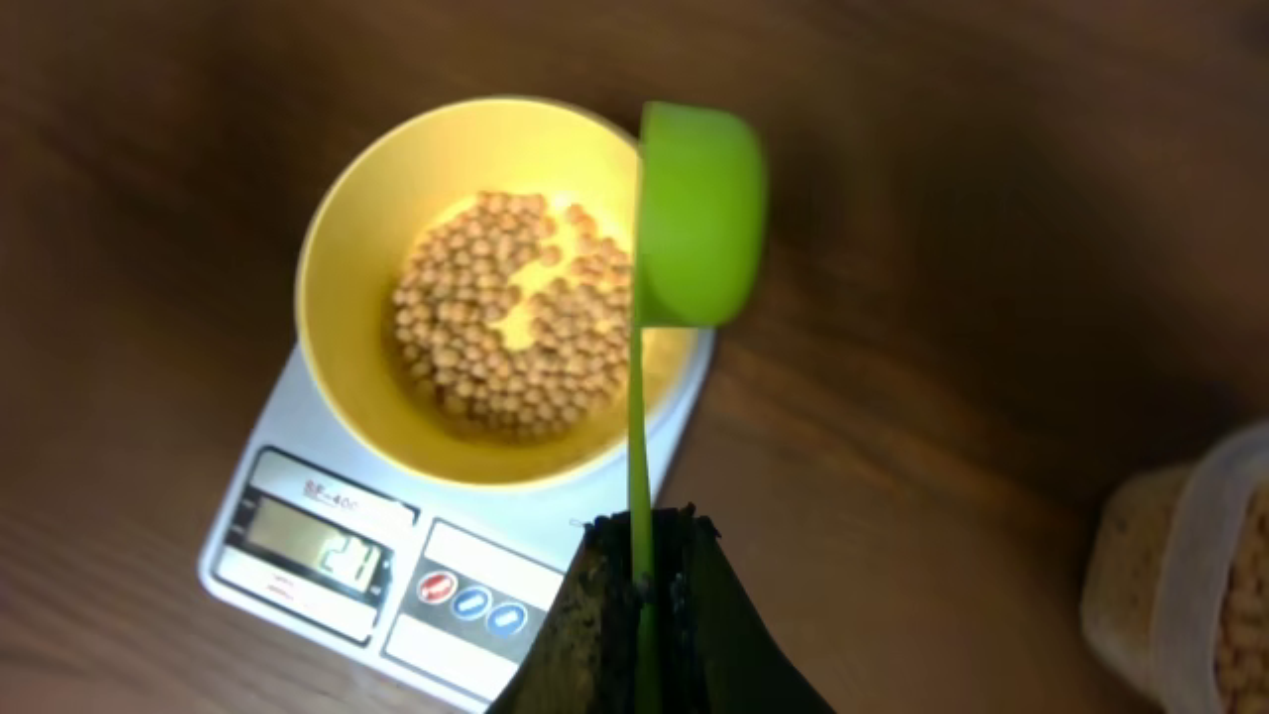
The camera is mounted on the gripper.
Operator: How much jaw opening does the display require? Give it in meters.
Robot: 0.019 m
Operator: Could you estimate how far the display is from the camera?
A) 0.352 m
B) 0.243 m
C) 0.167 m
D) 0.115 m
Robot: B)
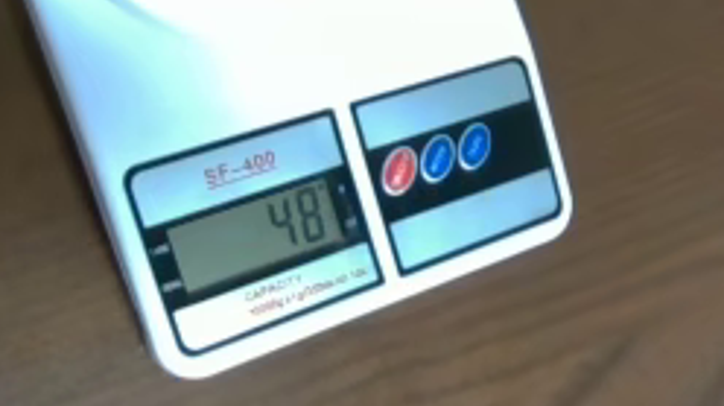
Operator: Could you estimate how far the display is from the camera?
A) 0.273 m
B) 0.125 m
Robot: A)
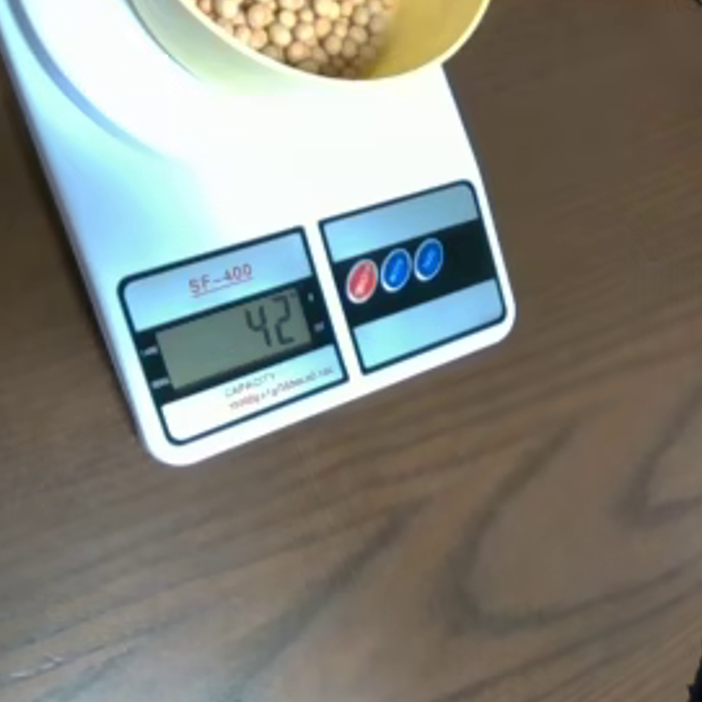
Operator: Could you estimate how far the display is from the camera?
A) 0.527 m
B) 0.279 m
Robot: B)
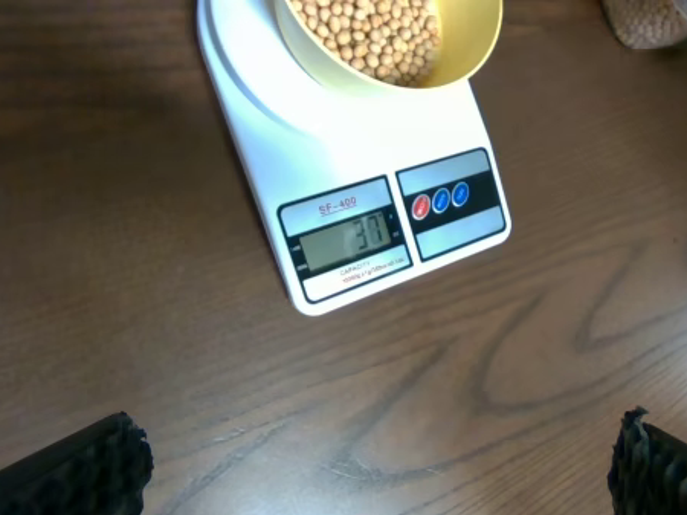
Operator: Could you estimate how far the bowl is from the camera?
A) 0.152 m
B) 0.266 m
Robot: B)
